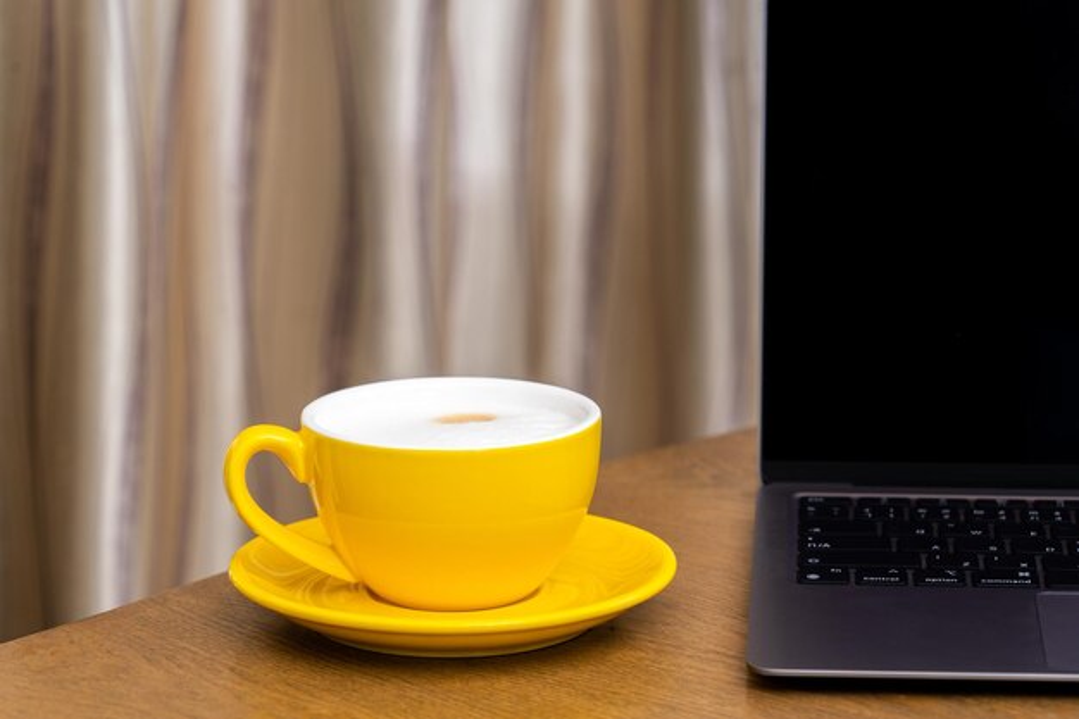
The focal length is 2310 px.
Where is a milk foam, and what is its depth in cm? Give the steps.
Position in the image: (449, 412)
Edge pixels: (304, 416), (597, 412)
Apparent span = √((597 − 304)² + (416 − 412)²) = 293 px
Actual span ≈ 9.8 cm
Depth = focal length × actual span / apparent span = 2310 × 9.8 / 293 = 77.3 cm
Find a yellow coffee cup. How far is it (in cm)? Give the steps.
Position in the image: (435, 485)
Edge pixels: (228, 492), (593, 481)
Apparent span = √((593 − 228)² + (492 − 481)²) = 365 px
Actual span ≈ 11.6 cm
Depth = focal length × actual span / apparent span = 2310 × 11.6 / 365 = 73.4 cm
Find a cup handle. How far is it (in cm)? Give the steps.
Position in the image: (257, 514)
Edge pixels: (243, 430), (338, 578)
Apparent span = √((338 − 243)² + (578 − 430)²) = 176 px
Actual span ≈ 5.7 cm
Depth = focal length × actual span / apparent span = 2310 × 5.7 / 176 = 74.8 cm
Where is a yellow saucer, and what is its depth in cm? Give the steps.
Position in the image: (478, 633)
Edge pixels: (250, 599), (671, 578)
Apparent span = √((671 − 250)² + (599 − 578)²) = 422 px
Actual span ≈ 13.5 cm
Depth = focal length × actual span / apparent span = 2310 × 13.5 / 422 = 73.9 cm
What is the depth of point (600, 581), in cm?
76.8
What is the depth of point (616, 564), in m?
0.78
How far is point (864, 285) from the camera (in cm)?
91.1
